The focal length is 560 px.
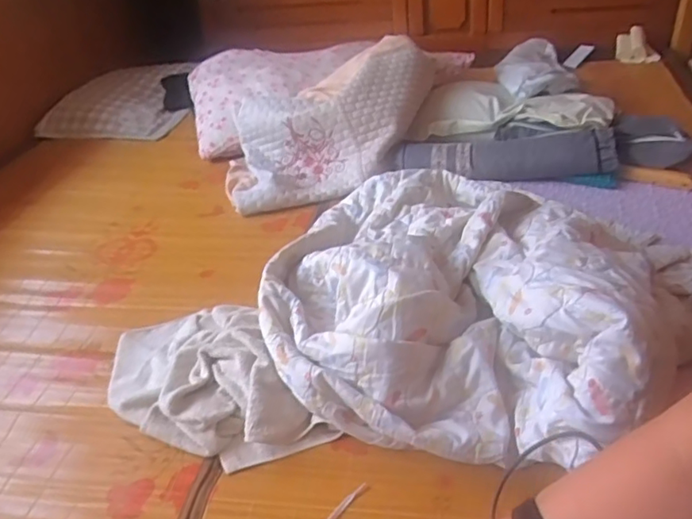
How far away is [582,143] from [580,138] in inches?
0.67

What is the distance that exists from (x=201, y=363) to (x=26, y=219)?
0.805 m

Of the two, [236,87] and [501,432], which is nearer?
[501,432]

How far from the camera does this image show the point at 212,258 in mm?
1129

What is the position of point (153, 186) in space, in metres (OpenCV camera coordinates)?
(-0.487, -0.187, 1.451)

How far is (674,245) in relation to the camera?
1.027m

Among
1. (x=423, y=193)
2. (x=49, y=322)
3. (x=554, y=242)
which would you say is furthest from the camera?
(x=423, y=193)

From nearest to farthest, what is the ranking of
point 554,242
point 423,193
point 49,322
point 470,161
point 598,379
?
1. point 598,379
2. point 554,242
3. point 49,322
4. point 423,193
5. point 470,161

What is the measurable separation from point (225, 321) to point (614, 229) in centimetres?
77.3

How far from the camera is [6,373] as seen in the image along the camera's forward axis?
90.5cm

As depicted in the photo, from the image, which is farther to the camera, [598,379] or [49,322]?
[49,322]

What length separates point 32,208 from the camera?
4.503ft

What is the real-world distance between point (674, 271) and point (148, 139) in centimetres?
146.4

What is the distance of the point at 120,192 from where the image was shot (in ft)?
4.708

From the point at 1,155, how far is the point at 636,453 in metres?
1.823

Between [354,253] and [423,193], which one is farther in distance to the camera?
[423,193]

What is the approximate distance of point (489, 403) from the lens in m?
0.654

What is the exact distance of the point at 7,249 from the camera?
4.003 feet

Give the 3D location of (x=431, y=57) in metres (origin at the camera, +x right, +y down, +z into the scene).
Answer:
(0.258, -0.608, 1.664)

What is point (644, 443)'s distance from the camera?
13.78 inches

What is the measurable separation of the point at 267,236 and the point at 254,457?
56.1 centimetres

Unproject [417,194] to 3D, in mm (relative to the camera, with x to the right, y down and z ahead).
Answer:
(145, -132, 1125)

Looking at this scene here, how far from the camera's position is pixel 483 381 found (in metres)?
0.665
